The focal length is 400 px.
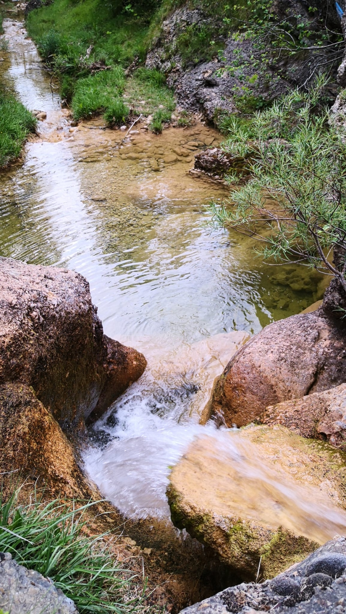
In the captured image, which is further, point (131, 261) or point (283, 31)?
point (283, 31)

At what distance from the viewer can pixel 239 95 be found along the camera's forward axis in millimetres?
10539

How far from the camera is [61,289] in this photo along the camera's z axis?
10.8 feet

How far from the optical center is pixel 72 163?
1001 cm

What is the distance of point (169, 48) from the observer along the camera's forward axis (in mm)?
12836

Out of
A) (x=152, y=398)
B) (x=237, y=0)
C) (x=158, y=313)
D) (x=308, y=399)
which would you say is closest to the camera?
(x=308, y=399)

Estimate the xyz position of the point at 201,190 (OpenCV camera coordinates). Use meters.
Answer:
(0.61, -2.51, 8.65)

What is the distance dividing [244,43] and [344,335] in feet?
31.7

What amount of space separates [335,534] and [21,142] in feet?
36.6

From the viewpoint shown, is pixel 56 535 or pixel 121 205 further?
pixel 121 205

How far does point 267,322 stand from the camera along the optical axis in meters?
5.59

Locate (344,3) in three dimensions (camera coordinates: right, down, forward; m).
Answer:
(2.88, -5.10, 6.77)

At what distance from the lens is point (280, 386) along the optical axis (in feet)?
12.9

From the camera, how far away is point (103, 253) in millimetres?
7020

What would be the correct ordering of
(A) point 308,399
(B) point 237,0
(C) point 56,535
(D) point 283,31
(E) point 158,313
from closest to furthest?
(C) point 56,535
(A) point 308,399
(E) point 158,313
(D) point 283,31
(B) point 237,0

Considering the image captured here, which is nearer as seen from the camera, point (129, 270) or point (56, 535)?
point (56, 535)

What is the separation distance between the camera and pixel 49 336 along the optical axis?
117 inches

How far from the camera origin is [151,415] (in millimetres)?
4262

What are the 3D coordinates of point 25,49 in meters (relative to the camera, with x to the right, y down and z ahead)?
(-6.91, -12.05, 18.83)

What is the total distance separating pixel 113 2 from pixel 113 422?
18105mm

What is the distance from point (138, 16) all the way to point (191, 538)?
58.2 ft

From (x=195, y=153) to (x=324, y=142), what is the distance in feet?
21.2

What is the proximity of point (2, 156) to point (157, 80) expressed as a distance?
6.10 m
